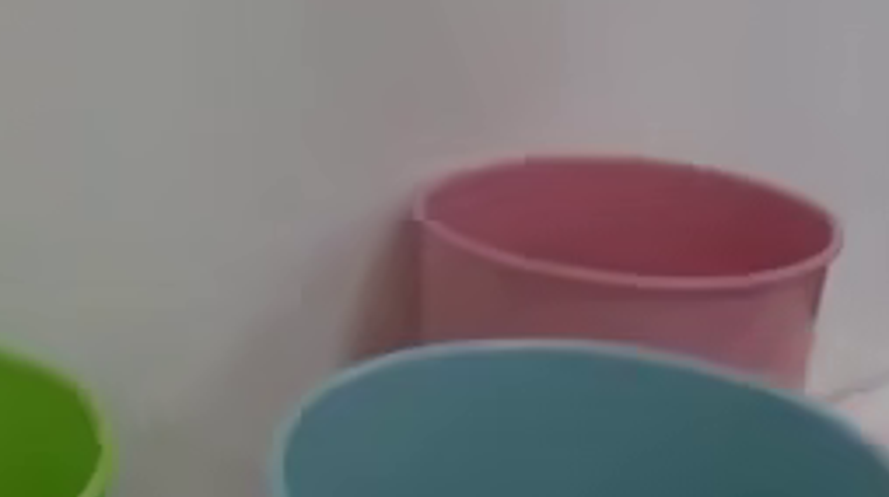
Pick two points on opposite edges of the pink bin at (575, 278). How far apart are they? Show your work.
Actual size ≈ 15.1 cm
Edge pixels: (418, 235), (825, 285)
Apparent size = √((825 − 418)² + (285 − 235)²) = 410 px
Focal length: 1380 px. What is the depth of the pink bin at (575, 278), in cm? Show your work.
Distance = focal length × actual size / apparent size = 1380 × 15.1 / 410 = 50.8 cm
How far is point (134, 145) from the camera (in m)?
0.492
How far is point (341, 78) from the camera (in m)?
0.538
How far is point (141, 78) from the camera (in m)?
0.484
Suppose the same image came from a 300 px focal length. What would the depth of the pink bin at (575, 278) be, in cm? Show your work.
Distance = focal length × actual size / apparent size = 300 × 15.1 / 410 = 11.0 cm
